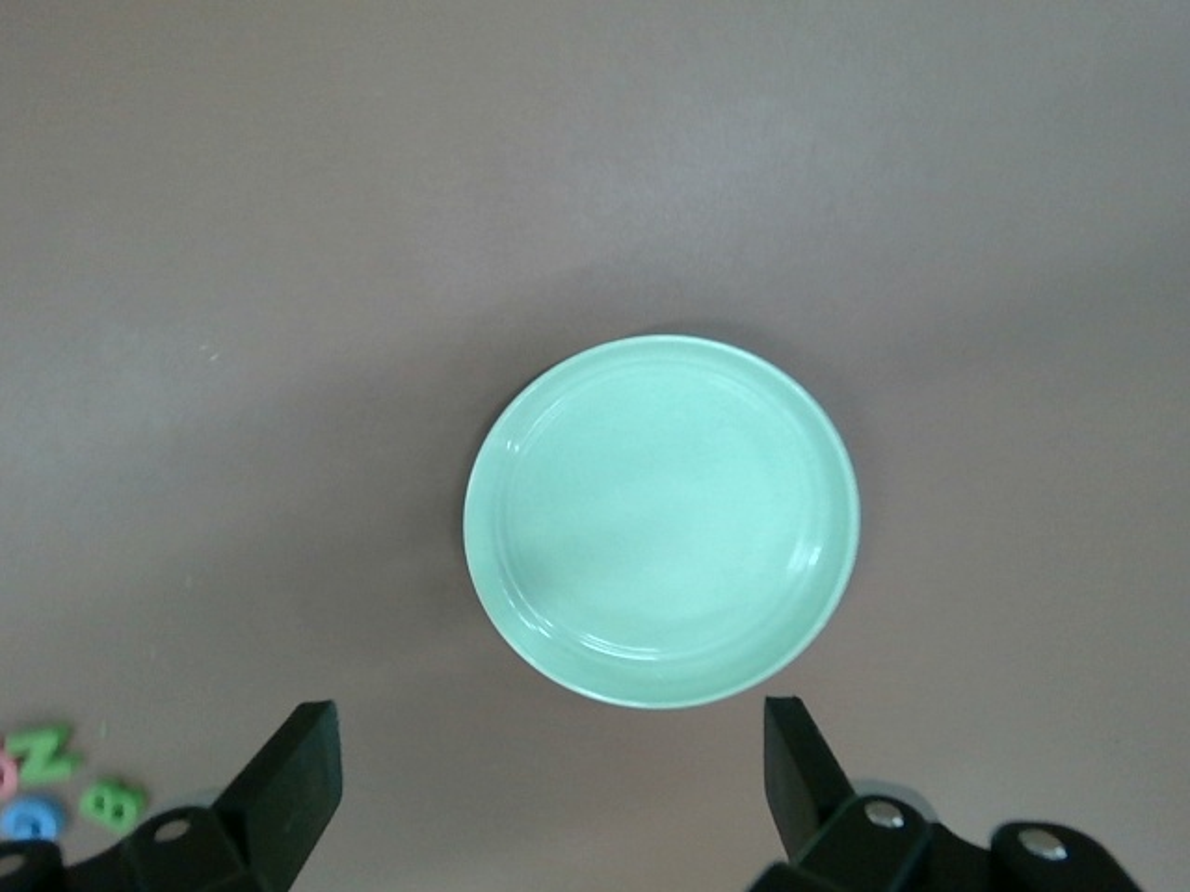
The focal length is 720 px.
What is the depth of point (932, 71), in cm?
33.4
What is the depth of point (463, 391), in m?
0.369
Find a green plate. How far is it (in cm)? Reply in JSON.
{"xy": [662, 510], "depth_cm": 38.1}
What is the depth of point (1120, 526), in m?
0.388
